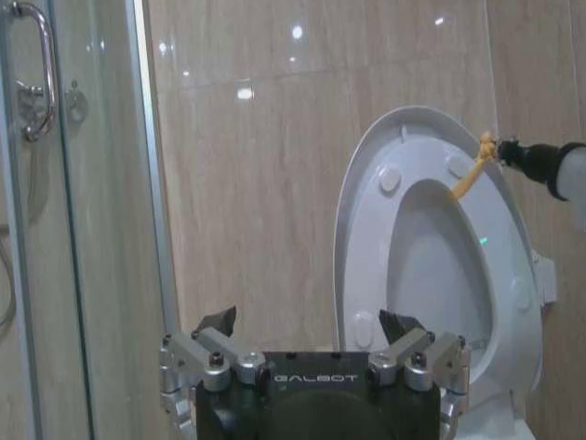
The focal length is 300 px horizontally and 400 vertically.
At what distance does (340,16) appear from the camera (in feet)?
3.087

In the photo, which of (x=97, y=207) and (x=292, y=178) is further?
(x=292, y=178)

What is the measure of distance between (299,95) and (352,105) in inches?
6.61

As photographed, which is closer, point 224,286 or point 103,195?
point 103,195

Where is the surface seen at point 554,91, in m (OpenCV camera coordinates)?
(0.688, -0.253, 0.781)

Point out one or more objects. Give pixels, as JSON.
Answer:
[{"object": "lid", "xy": [368, 227]}]

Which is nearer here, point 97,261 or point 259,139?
point 97,261

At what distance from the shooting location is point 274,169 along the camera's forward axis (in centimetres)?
92.3

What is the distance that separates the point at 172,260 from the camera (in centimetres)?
90.1

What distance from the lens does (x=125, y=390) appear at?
2.121ft

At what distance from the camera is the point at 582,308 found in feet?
2.495

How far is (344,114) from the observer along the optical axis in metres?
0.941

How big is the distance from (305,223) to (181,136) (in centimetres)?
42.1

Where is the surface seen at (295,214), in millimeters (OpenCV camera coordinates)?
(5, -12, 924)

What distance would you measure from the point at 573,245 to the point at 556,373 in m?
0.294

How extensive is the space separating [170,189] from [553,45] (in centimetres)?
109.0

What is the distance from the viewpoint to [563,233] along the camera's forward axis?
792mm

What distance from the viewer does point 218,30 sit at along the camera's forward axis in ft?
3.002
